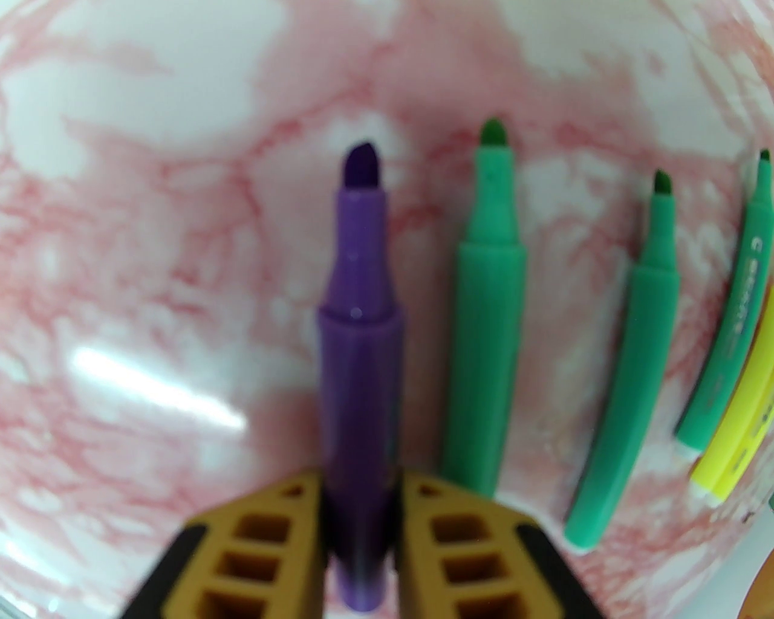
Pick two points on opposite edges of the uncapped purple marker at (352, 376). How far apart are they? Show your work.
Actual size ≈ 1.3 cm
Edges: (320, 378), (402, 375)
Apparent size = sqrt((402 - 320)^2 + (378 - 375)^2) = 82 px
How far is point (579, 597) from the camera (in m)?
0.040
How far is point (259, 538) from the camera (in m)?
0.068
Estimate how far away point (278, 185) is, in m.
0.081
